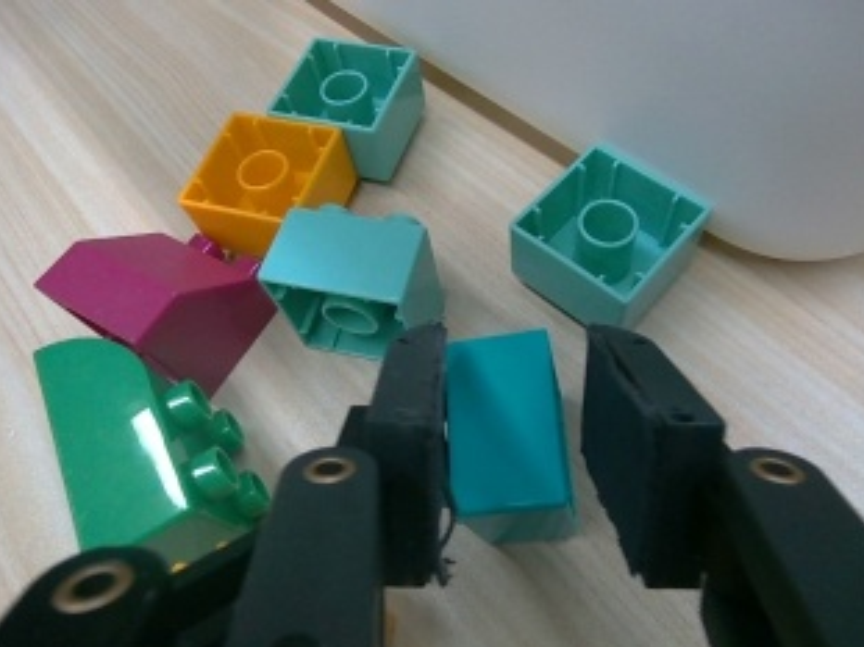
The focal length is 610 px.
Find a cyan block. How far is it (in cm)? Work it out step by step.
Pixel: (604, 234)
Edge pixels: (554, 304), (651, 175)
Apparent size = √((651 - 554)² + (304 - 175)²) = 161 px
Actual size ≈ 3.6 cm
Depth = focal length × actual size / apparent size = 610 × 3.6 / 161 = 13.6 cm
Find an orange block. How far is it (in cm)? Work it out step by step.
Pixel: (279, 162)
Edge pixels: (193, 218), (337, 129)
Apparent size = √((337 - 193)² + (218 - 129)²) = 169 px
Actual size ≈ 4.2 cm
Depth = focal length × actual size / apparent size = 610 × 4.2 / 169 = 15.2 cm
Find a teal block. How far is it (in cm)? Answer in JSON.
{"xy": [507, 426], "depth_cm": 9.2}
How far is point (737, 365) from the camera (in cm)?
13.6
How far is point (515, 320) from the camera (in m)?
0.15
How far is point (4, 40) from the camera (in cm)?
22.4
